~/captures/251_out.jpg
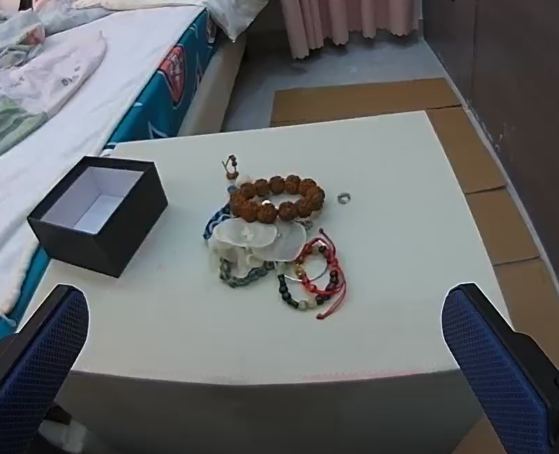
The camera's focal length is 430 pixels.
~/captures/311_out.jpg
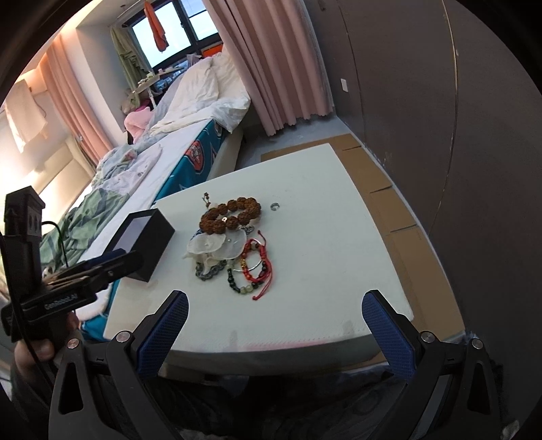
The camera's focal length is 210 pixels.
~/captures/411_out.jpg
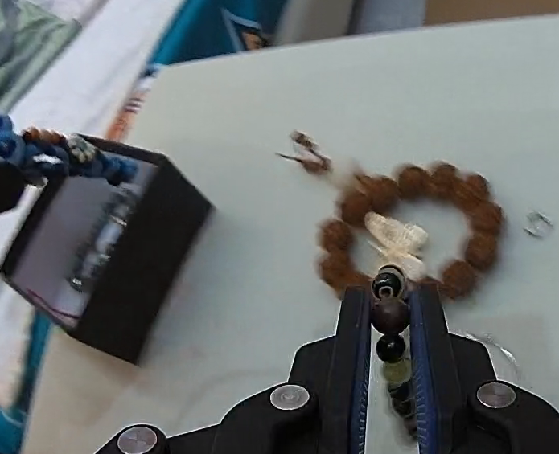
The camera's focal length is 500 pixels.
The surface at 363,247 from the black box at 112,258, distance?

approx. 13.7cm

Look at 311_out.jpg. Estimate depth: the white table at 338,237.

approx. 23.9cm

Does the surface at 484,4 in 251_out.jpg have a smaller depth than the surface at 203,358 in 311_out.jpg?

no

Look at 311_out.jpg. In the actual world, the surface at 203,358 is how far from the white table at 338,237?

approx. 22.1cm

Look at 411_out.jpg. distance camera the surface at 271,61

approx. 37.2cm

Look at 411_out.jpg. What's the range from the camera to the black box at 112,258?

approx. 26.1cm

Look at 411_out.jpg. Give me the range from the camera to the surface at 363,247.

approx. 26.1cm

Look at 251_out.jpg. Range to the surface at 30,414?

approx. 7.4cm

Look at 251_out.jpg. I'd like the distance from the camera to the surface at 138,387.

approx. 32.5cm

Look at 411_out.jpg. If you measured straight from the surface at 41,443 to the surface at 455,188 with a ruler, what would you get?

approx. 31.6cm

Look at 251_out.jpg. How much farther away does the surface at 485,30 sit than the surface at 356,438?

approx. 66.8cm

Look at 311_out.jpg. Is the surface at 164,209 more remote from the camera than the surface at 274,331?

yes

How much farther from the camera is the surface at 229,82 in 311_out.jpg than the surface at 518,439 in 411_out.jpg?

128.3cm

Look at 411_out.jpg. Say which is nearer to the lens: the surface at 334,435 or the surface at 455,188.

the surface at 334,435

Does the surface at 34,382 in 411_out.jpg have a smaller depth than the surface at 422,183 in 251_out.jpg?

yes

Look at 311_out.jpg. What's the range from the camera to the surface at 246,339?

approx. 18.9cm

